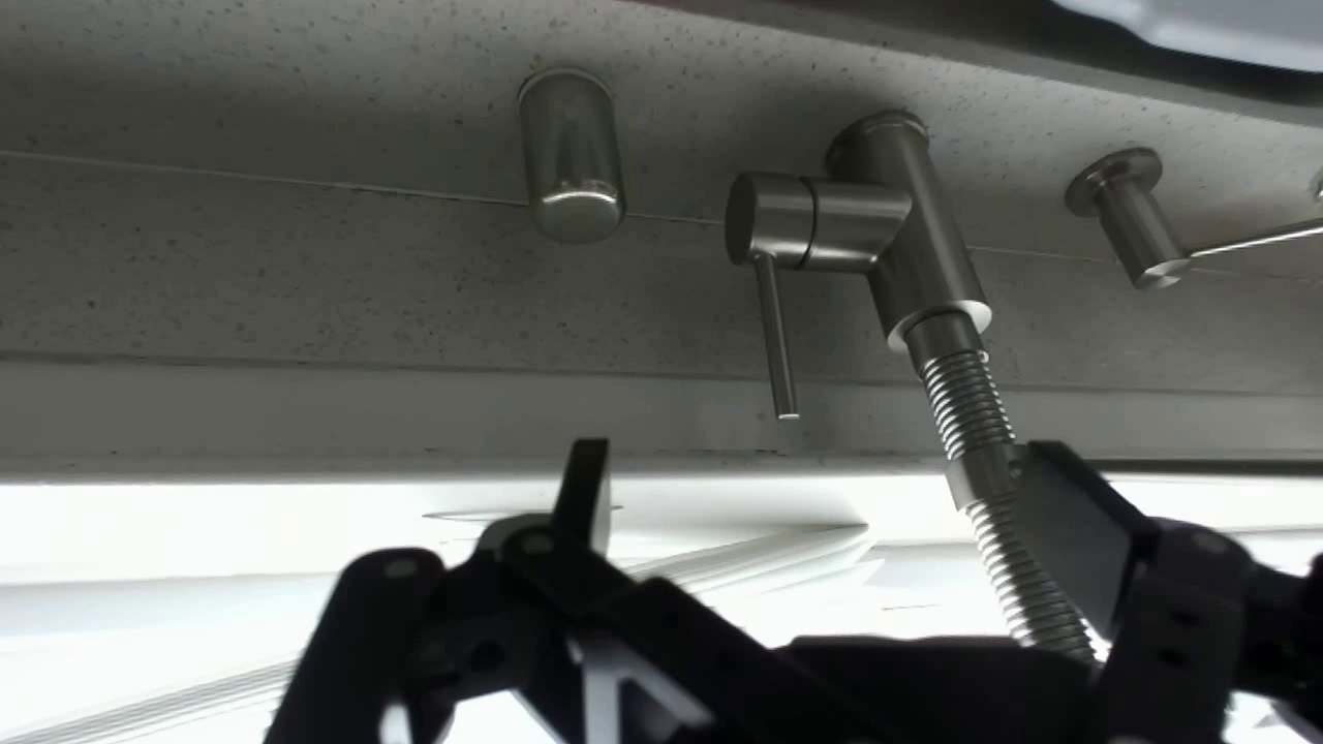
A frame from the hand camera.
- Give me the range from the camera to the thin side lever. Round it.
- 33 centimetres
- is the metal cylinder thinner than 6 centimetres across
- Yes
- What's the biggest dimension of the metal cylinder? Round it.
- 8 centimetres
